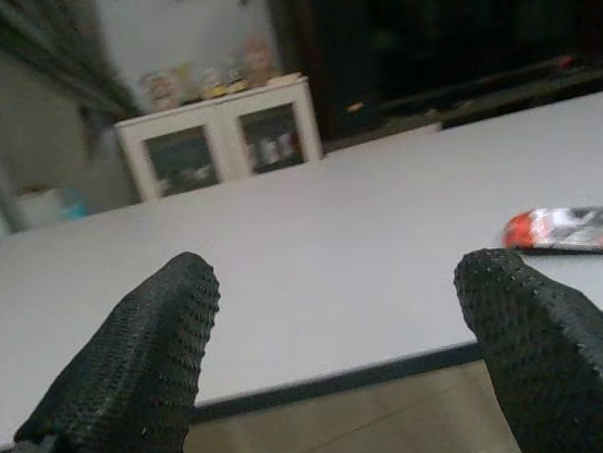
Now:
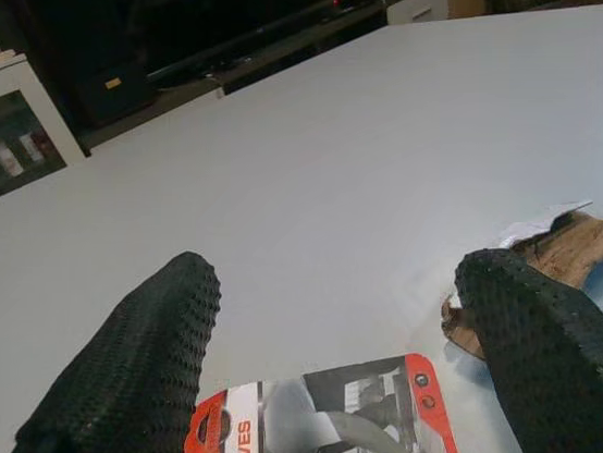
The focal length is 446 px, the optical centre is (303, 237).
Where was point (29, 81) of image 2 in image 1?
[301, 97]
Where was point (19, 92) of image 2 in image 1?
[291, 104]
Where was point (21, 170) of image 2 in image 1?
[276, 159]
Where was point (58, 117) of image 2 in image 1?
[312, 125]
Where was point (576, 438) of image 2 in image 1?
on the gripper
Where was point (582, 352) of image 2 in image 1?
on the gripper
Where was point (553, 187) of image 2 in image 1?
out of view
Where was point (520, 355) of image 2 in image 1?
on the gripper
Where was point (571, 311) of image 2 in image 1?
on the gripper
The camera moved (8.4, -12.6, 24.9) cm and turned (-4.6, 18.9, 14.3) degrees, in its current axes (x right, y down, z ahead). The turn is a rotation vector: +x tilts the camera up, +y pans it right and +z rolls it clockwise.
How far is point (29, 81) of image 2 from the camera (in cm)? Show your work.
Same point in image 1: (301, 97)
Lens distortion: small
Corrected for the turn = (301, 97) rotated by (4.6, -18.9, -14.3) degrees = (103, 70)
Disparity in x = 103 - 29 = 74 px
Pixels from centre = 103 - 303 = -200 px
Depth = (focal length * move right - pixels from centre * move ahead) / disparity = (446 * 8.4 - (-200) * 24.9) / 74 = (3746.4 - (-4980)) / 74 = 8726.4 / 74 = 117.9 cm
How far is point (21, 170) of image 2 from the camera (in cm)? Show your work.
Same point in image 1: (276, 159)
Lens distortion: small
Corrected for the turn = (276, 159) rotated by (4.6, -18.9, -14.3) degrees = (93, 143)
Disparity in x = 93 - 21 = 72 px
Pixels from centre = 93 - 303 = -210 px
Depth = (focal length * move right - pixels from centre * move ahead) / disparity = (446 * 8.4 - (-210) * 24.9) / 72 = (3746.4 - (-5229)) / 72 = 8975.4 / 72 = 124.7 cm
